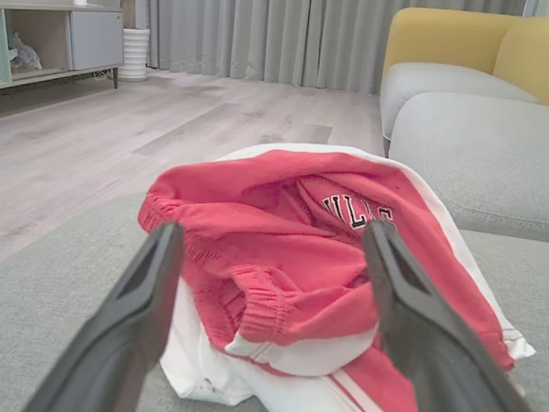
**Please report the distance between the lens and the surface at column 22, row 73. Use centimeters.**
The camera is 222 cm from the surface at column 22, row 73.

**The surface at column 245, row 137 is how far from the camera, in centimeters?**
I'd estimate 208 cm.

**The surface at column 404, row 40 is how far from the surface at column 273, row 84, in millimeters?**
They're about 1224 mm apart.

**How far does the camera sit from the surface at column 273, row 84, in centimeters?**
The depth is 365 cm.

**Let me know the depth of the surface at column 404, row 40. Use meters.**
2.71 m, roughly.

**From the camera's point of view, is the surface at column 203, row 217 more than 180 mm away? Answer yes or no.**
Yes

